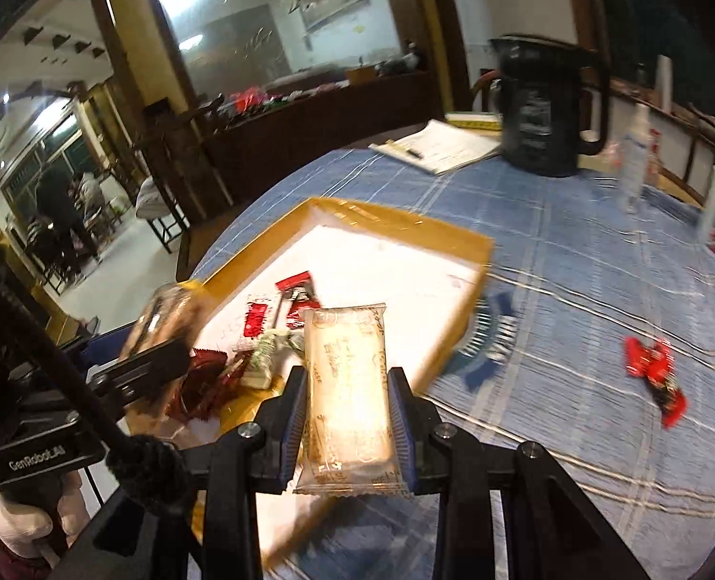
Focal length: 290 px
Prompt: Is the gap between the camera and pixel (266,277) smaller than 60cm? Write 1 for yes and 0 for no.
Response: 1

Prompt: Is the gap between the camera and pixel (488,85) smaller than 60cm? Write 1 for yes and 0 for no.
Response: 0

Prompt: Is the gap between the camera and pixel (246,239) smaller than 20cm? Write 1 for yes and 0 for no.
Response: 0

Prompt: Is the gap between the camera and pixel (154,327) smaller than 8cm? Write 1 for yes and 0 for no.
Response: 0

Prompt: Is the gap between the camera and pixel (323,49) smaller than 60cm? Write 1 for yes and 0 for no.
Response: 0

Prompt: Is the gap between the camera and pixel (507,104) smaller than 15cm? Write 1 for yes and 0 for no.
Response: 0

